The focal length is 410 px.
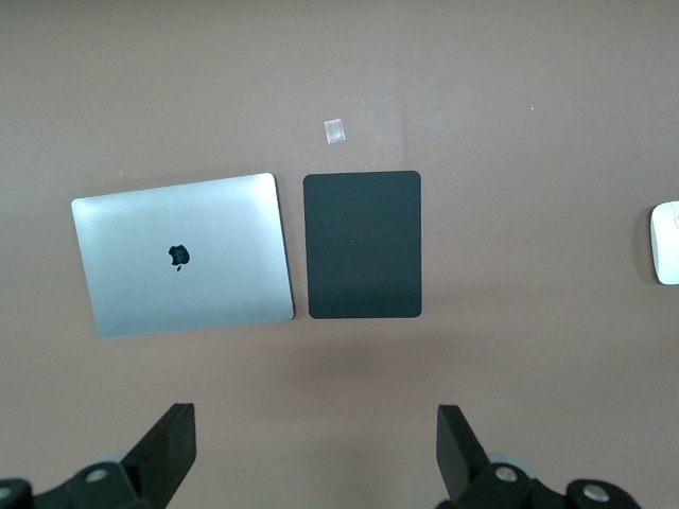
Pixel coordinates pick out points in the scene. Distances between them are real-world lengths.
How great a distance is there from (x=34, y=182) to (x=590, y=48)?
798 millimetres

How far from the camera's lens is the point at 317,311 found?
0.604 m

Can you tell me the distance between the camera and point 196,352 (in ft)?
2.056

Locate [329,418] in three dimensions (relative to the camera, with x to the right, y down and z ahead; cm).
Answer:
(-2.1, 24.4, 62.8)

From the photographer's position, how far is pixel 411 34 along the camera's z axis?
0.538 metres

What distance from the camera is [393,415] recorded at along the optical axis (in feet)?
2.034

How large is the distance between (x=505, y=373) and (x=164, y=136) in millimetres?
598

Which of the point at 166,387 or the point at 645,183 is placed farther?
the point at 166,387

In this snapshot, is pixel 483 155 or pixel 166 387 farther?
pixel 166 387

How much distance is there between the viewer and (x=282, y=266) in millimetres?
588

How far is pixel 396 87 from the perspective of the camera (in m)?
0.550

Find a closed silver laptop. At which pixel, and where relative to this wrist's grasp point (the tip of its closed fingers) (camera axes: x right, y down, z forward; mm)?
(181, 255), offset (-223, -68, 431)

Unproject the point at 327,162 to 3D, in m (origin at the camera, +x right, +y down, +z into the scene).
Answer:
(-0.022, -0.134, 0.571)

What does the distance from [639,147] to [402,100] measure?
32.0 cm

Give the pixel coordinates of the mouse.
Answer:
(666, 243)

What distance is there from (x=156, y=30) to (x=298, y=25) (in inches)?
7.77

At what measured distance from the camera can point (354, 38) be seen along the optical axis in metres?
0.544

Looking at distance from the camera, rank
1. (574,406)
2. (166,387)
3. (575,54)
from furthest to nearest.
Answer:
(166,387) → (574,406) → (575,54)

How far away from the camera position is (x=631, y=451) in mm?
603
